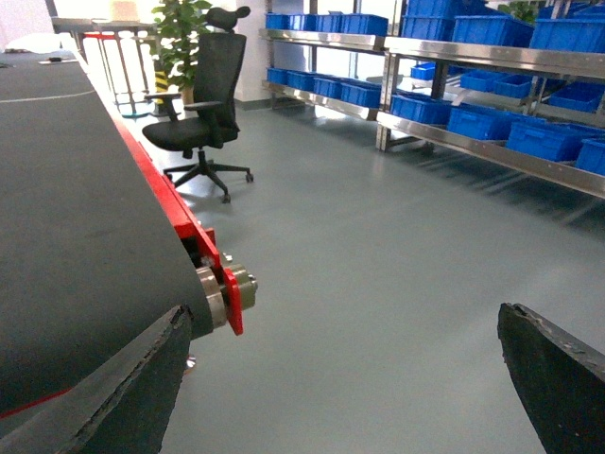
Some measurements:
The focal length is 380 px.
Camera distance of point x=98, y=415 (millimeters)? Reply in plain English. The depth is 64 mm.
quick q: point x=573, y=389 farther from cam than point x=54, y=147? No
what is distance between point x=573, y=389 and point x=54, y=147
Answer in millimeters. Reply in plain English. Looks like 1090 mm.
Depth to point x=49, y=301, please. Answer in millimeters. Reply in plain English. About 433 mm from the camera.
Determine whether point x=26, y=329 or point x=499, y=32 is closer to the camera. Reply in plain English. That would be point x=26, y=329.
